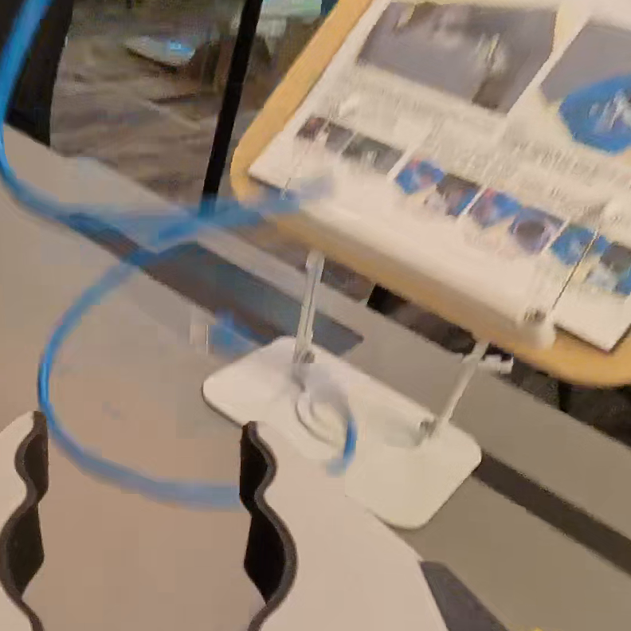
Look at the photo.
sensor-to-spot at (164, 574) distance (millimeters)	393
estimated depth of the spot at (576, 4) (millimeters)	565
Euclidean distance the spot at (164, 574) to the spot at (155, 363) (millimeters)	246
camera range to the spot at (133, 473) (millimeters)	465
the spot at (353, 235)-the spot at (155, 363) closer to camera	spot at (353, 235)
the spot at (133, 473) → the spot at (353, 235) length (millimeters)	231
